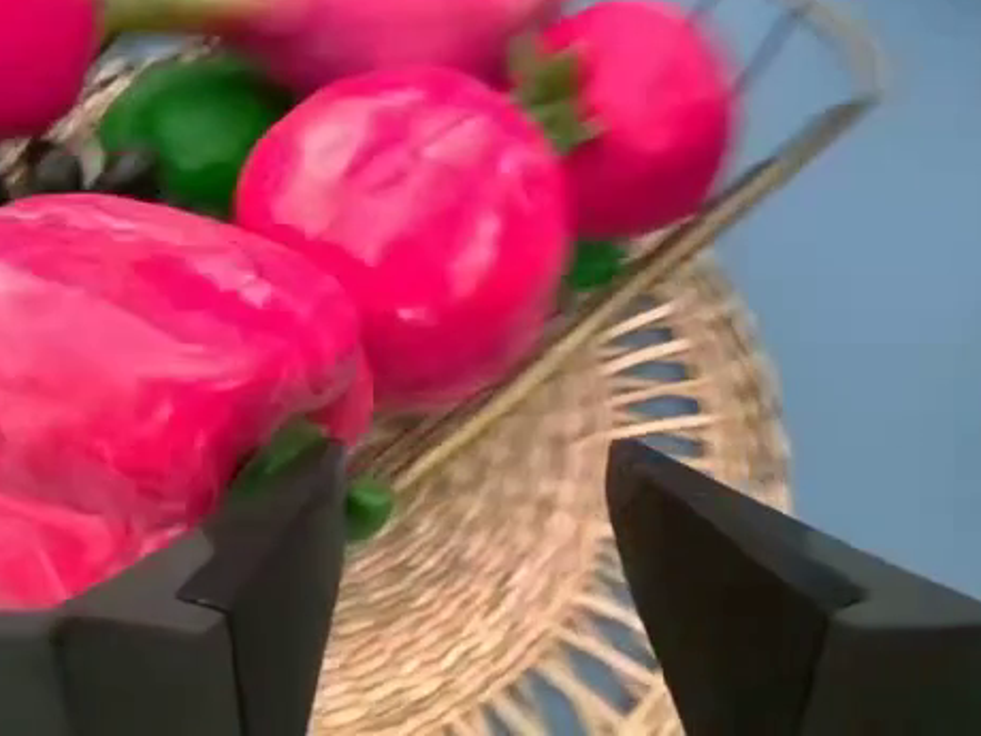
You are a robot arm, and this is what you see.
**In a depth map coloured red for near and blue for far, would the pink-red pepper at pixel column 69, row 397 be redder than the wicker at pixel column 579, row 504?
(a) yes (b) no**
(a)

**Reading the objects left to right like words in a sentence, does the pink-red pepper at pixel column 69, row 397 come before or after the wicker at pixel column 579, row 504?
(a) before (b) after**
(a)

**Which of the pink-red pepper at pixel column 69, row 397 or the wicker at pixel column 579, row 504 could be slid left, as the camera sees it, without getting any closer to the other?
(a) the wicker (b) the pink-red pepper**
(b)

